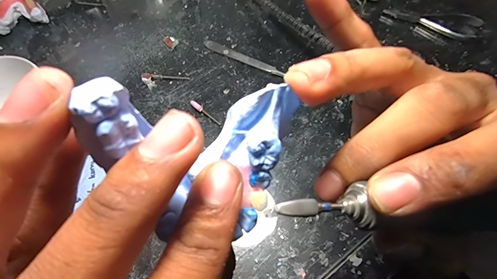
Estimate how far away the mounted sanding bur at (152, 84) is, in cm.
32.6
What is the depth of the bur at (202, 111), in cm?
30.4
